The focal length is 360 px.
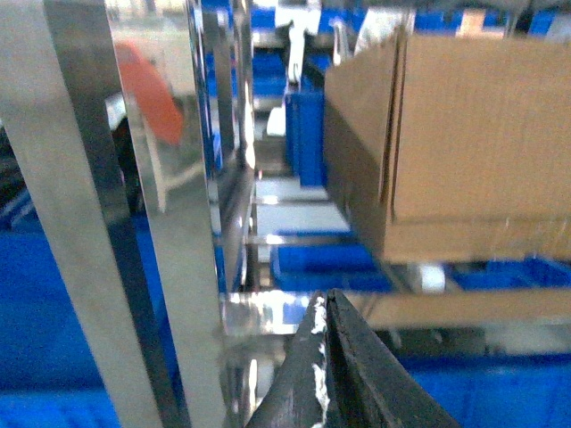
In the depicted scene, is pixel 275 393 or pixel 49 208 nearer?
pixel 275 393

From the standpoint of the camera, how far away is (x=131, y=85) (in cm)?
18.7

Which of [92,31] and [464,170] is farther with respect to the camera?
[464,170]

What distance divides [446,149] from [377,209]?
3.26 inches

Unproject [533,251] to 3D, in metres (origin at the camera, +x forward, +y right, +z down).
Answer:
(0.353, 0.236, 0.029)

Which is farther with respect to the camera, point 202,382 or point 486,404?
point 486,404

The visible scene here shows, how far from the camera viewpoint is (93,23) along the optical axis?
0.19 metres

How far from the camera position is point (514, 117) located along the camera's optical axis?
302 millimetres

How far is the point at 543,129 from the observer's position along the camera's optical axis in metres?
0.31

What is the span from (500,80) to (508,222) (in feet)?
0.42

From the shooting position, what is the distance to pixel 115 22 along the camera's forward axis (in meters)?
0.17

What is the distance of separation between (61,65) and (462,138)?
0.942 ft

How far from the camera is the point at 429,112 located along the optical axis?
0.29m

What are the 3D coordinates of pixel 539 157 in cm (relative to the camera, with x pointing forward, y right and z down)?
(31.7, 21.6, -5.8)

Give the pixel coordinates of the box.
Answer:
[465, 144]

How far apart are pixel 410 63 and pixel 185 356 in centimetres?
28.8

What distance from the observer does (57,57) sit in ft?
0.57

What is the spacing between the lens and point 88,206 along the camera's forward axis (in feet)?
0.69
